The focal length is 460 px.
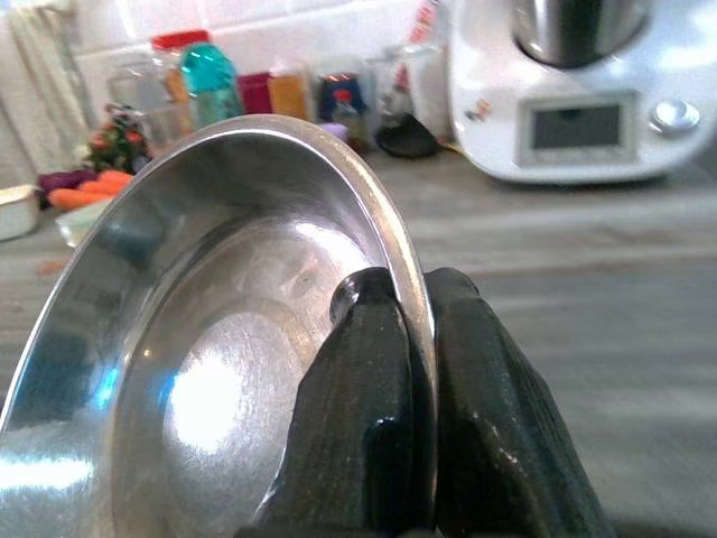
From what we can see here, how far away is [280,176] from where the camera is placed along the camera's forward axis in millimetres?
136

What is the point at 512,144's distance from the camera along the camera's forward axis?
1.665ft

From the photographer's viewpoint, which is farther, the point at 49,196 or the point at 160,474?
the point at 49,196

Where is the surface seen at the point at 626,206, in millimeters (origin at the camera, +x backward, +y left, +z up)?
(-437, -260, 53)

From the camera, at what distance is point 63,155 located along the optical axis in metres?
1.047

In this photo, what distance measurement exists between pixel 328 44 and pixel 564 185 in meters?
0.519

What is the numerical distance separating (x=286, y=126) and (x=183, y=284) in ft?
0.290

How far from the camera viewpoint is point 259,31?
33.18 inches

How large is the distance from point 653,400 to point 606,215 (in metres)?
0.246

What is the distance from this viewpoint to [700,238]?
36.3 centimetres

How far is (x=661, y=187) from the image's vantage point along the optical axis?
0.465 meters

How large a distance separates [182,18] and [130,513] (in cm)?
94.4

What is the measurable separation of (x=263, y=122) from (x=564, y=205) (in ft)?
1.363

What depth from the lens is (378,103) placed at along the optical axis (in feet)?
2.566

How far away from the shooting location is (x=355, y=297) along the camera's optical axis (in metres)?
0.082

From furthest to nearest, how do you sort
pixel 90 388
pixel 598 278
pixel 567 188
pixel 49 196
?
pixel 49 196, pixel 567 188, pixel 598 278, pixel 90 388

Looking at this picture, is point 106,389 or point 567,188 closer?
point 106,389

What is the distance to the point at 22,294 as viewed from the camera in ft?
1.570

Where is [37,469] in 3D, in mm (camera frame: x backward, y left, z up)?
(-149, 106, -69)

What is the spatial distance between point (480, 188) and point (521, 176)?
0.059 meters

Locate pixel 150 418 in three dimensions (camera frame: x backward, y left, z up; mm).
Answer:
(-162, 75, -57)

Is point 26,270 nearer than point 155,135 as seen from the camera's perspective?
Yes

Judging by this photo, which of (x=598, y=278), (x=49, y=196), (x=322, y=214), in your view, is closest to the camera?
(x=322, y=214)
